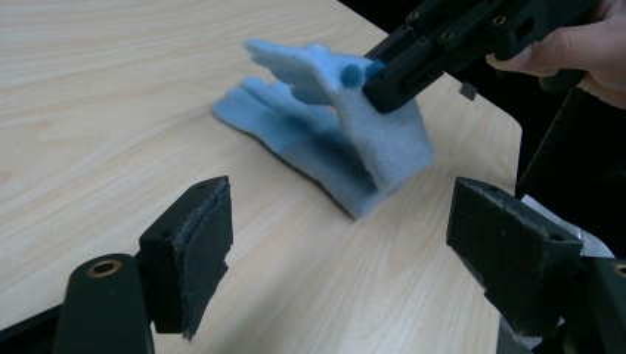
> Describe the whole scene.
Soft light blue fabric that looks like gloves rests on a pale wood-grain table, with its upper part lifted by a black gripper at the top right. A person's hand is visible beside that gripper. Two black jaws of the camera's own gripper stand open in the foreground.
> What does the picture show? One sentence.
A black gripper lifts part of some light blue, glove-like fabric from a pale wooden table, while another gripper's open jaws frame the view.
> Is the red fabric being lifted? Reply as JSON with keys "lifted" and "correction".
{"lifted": true, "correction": "The fabric being lifted is light blue, not red."}
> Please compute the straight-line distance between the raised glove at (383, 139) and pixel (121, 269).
5.4 inches
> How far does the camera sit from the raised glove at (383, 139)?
6.7 inches
